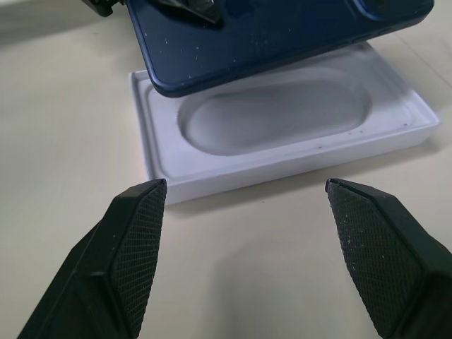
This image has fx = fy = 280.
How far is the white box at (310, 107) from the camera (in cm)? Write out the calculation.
Real span ≈ 17.4 cm
Endpoints: (142, 140), (411, 89)
Apparent span = √((411 - 142)² + (140 - 89)²) = 274 px
Depth = focal length · real span / apparent span = 280 · 17.4 / 274 = 17.8 cm
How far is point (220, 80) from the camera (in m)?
0.14
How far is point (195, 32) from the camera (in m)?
0.14
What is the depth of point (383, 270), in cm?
6.8
